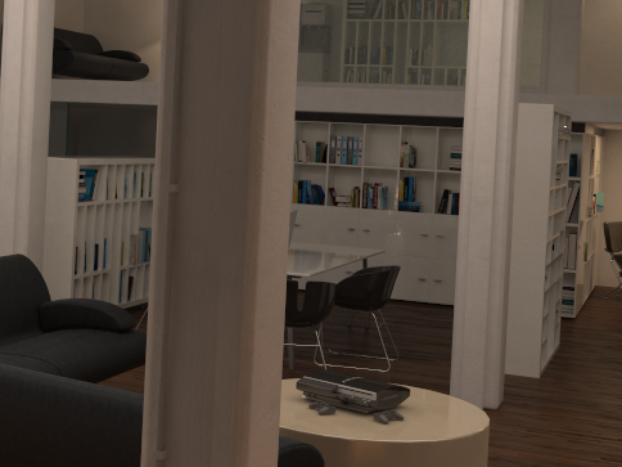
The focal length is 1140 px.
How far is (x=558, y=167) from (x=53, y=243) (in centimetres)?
547

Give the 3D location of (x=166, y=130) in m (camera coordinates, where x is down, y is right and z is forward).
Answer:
(-0.37, -0.51, 4.03)

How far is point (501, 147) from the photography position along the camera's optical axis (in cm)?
1001

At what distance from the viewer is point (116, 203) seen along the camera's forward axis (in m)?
13.3

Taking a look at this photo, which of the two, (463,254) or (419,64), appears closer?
(463,254)

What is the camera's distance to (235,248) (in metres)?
3.98

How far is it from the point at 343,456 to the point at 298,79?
36.9 ft

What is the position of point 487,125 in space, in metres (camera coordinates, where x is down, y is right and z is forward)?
(-0.93, 1.51, 9.97)

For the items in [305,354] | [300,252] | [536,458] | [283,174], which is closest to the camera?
[283,174]

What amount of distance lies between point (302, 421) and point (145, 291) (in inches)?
301

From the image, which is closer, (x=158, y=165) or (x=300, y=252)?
(x=158, y=165)

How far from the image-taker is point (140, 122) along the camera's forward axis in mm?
22268

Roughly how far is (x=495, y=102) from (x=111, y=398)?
5.88 m

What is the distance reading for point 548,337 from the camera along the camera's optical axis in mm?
13042

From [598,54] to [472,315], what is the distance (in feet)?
35.5

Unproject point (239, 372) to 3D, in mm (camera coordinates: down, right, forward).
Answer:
(482, -251, 4010)

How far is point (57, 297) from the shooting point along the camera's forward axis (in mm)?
12336

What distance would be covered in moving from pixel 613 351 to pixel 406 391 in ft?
21.9

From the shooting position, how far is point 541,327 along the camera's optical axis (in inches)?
460

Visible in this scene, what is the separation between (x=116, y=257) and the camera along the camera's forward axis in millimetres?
13394

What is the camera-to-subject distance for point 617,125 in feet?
53.3

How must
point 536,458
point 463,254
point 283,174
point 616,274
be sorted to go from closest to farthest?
point 283,174, point 536,458, point 463,254, point 616,274

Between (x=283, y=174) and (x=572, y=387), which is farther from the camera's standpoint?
(x=572, y=387)
